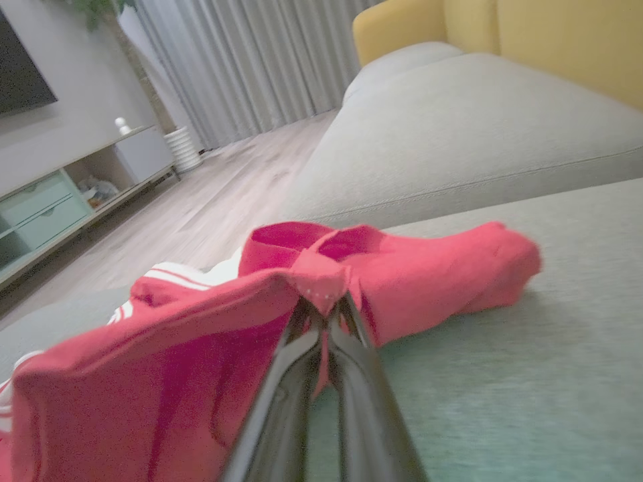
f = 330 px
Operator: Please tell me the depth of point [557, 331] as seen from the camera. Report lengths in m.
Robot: 0.152
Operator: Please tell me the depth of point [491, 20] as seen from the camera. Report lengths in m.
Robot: 1.220
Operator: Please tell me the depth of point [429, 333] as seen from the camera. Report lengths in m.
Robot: 0.175
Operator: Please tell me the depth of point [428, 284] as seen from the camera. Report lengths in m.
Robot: 0.150
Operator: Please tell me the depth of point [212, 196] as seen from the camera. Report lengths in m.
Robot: 2.135
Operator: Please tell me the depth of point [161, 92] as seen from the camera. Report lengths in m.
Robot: 3.391
